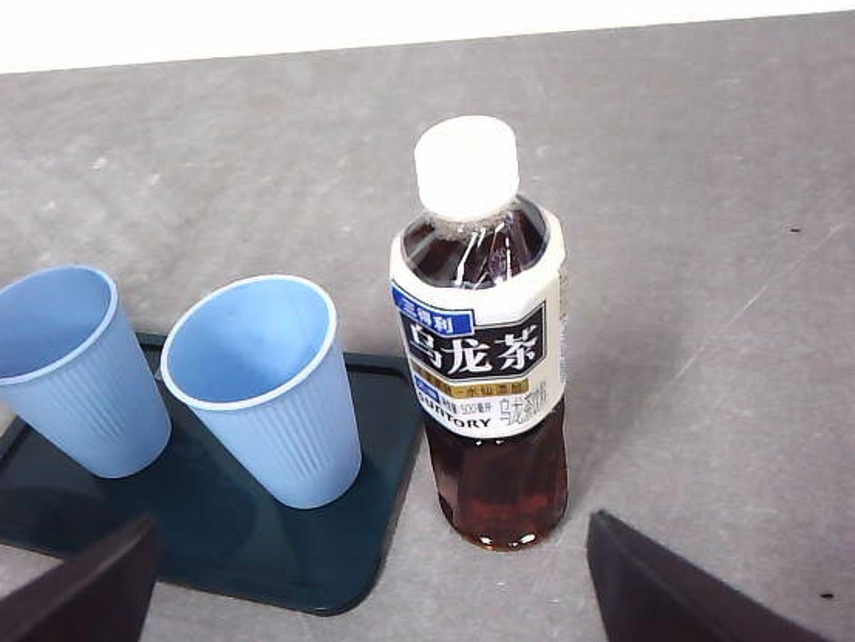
Width-wise, the dark bottle near (x=478, y=262) comes in at 5.5 centimeters.
For the tray near (x=234, y=542) versus the dark bottle near (x=478, y=262), closer to the camera is the dark bottle.
The distance from the cup near (x=31, y=328) to the tray near (x=234, y=542) is 16.4 centimeters.
